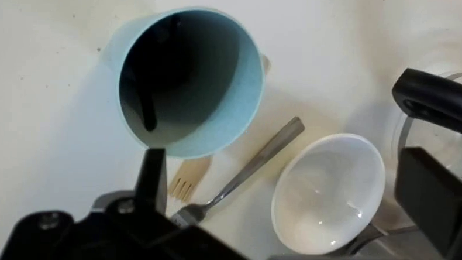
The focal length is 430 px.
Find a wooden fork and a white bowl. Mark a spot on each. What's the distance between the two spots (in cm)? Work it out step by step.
Wooden fork: at (189, 178), depth: about 39.7 cm
White bowl: at (330, 194), depth: about 46.2 cm
Offset across the image: about 15.2 cm
Depth offset = 46.2 - 39.7 = 6.5 cm
Total distance = sqrt(offset across the image^2 + depth offset^2) = sqrt(15.2^2 + 6.5^2) = 16.5 cm
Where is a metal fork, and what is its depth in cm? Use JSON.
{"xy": [257, 157], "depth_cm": 41.8}
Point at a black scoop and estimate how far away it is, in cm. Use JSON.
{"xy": [148, 110], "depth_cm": 31.9}
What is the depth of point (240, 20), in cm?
37.6
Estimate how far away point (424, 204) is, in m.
0.140
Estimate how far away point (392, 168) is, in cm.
49.1
